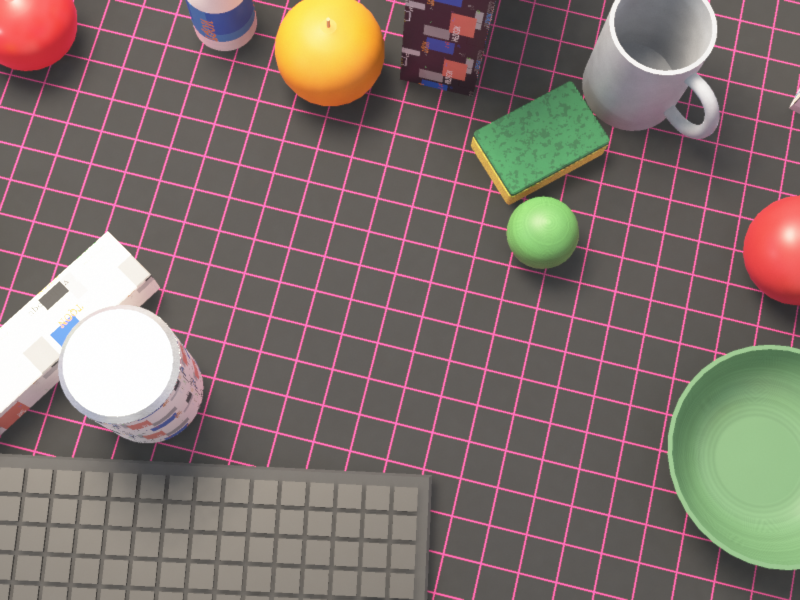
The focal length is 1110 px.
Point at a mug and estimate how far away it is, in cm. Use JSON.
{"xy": [656, 47], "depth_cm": 85.0}
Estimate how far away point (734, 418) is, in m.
0.788
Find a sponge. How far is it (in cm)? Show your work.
Location: (539, 142)
Edge pixels: (487, 171), (592, 113)
Size in the image = √((592 - 487)² + (171 - 113)²) = 120 px
Physical size ≈ 8.8 cm
Depth = focal length · physical size / size in the image = 1110 · 8.8 / 120 = 81.4 cm
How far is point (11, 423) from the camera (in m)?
0.772
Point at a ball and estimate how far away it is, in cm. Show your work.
Location: (542, 232)
Edge pixels: (507, 233), (578, 233)
Size in the image = 578 - 507 = 71 px
Physical size ≈ 4.9 cm
Depth = focal length · physical size / size in the image = 1110 · 4.9 / 71 = 76.6 cm
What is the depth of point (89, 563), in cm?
73.8
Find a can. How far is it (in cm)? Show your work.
Location: (130, 374)
Edge pixels: (89, 417), (173, 333)
Size in the image = √((173 - 89)² + (417 - 333)²) = 119 px
Physical size ≈ 7.1 cm
Depth = focal length · physical size / size in the image = 1110 · 7.1 / 119 = 66.2 cm
